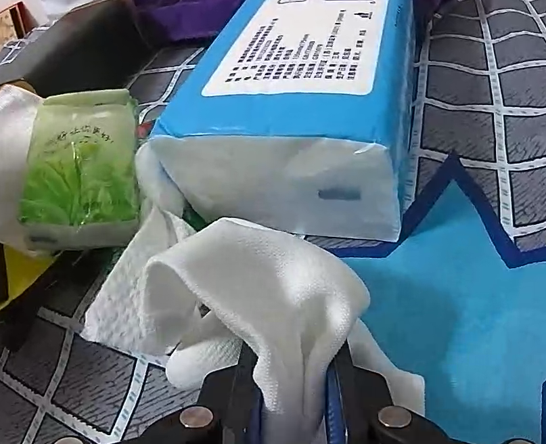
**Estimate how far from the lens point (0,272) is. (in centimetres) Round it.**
About 19 cm

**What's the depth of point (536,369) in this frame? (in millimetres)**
About 106 mm

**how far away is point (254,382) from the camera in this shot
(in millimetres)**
About 92 mm

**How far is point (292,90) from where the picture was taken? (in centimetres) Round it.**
About 14 cm

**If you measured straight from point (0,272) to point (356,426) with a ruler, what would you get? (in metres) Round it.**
About 0.20 m

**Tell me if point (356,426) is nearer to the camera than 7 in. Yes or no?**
Yes

